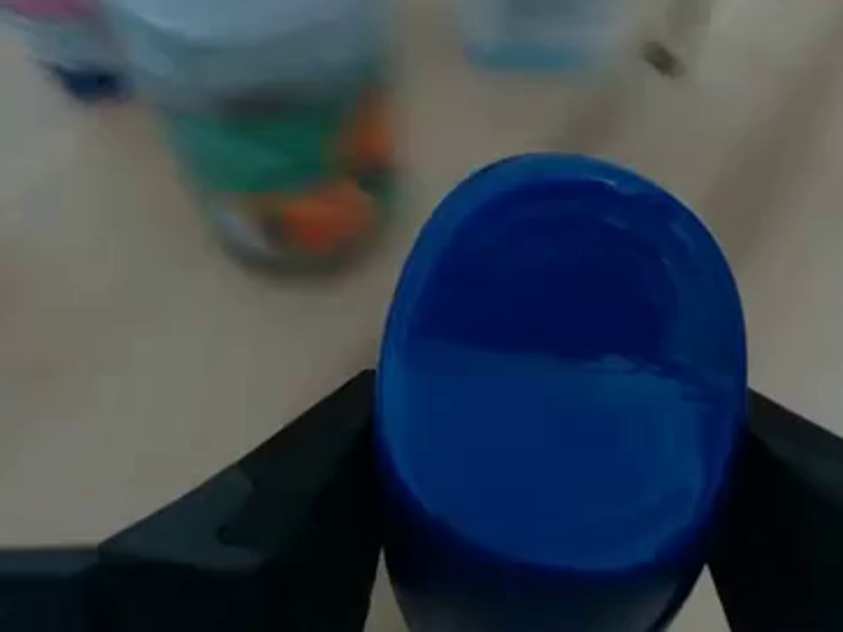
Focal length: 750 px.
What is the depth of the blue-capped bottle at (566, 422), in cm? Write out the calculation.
Real span ~ 3.9 cm
Edges: (372, 422), (744, 422)
Span in the image = 744 - 372 = 372 px
Distance from the camera = focal length * real span / span in the image = 750 * 3.9 / 372 = 7.9 cm
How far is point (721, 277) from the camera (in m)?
0.084
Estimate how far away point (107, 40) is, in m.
0.241
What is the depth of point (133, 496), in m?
0.204
